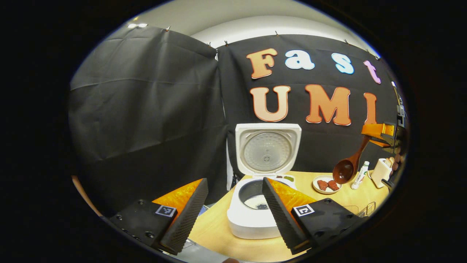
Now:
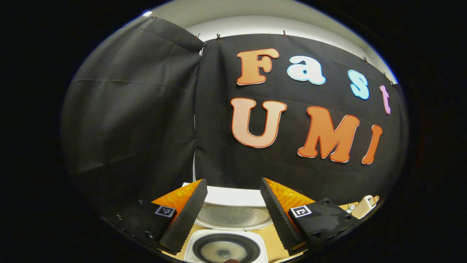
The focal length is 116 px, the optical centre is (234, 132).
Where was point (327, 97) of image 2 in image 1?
[318, 77]
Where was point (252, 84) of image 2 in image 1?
[263, 77]
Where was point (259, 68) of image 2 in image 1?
[265, 65]
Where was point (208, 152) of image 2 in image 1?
hidden
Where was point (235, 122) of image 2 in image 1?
[256, 105]
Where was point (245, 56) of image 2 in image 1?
[253, 57]
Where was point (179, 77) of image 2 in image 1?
[207, 78]
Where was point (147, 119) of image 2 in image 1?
[192, 109]
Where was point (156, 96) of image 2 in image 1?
[195, 93]
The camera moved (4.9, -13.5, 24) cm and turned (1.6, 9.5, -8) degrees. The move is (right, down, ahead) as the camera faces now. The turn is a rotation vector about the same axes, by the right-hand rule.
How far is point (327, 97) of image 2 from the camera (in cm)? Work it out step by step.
Match in image 1: (318, 77)
Lens distortion: too large to triangulate
Depth ≈ 46.9 cm
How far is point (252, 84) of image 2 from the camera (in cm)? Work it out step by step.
Match in image 1: (263, 77)
Lens distortion: too large to triangulate
Depth ≈ 64.2 cm
